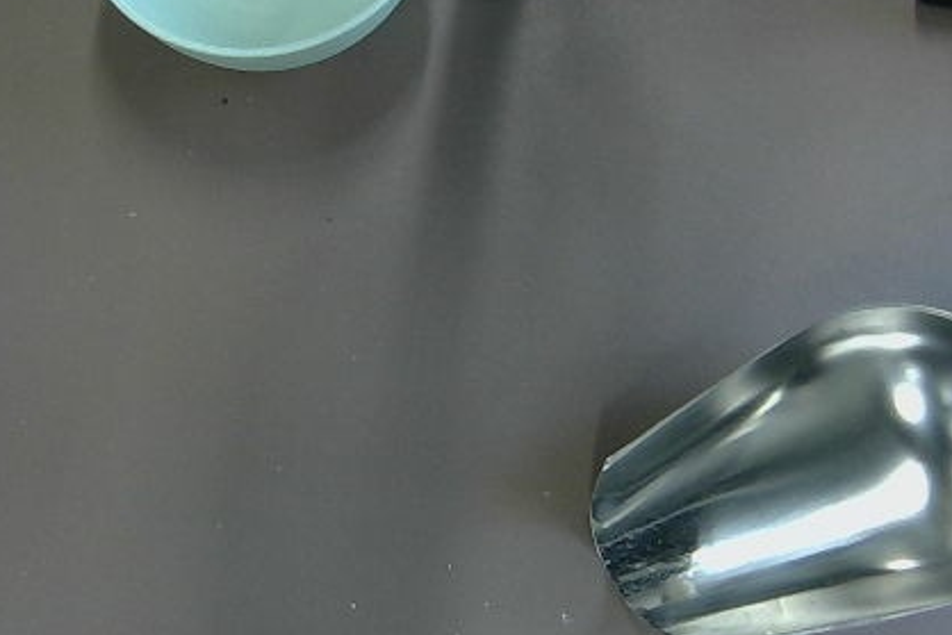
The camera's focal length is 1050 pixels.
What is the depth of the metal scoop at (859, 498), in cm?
34.7
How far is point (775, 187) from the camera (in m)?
0.399
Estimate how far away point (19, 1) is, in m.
0.439
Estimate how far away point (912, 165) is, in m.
0.396
